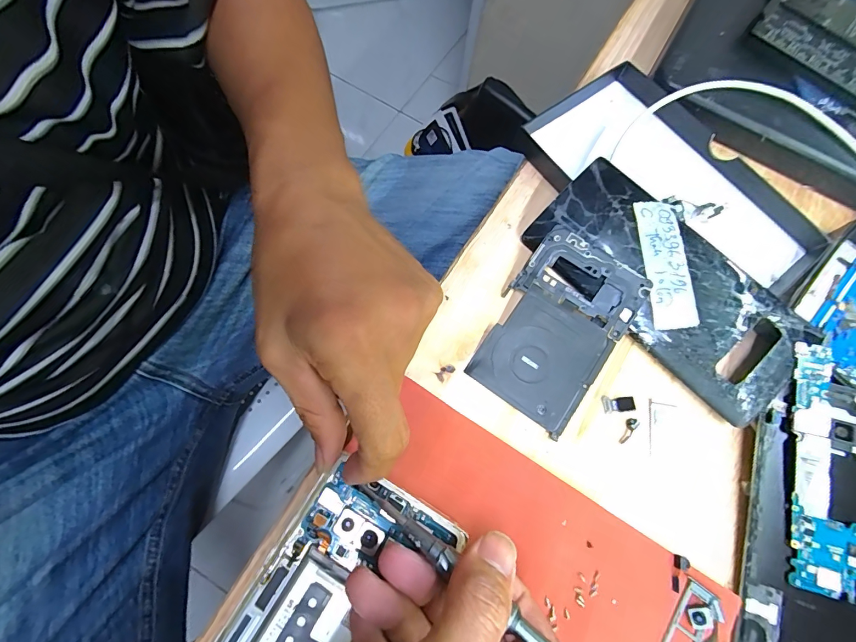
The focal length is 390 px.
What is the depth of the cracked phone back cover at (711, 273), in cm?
22.3
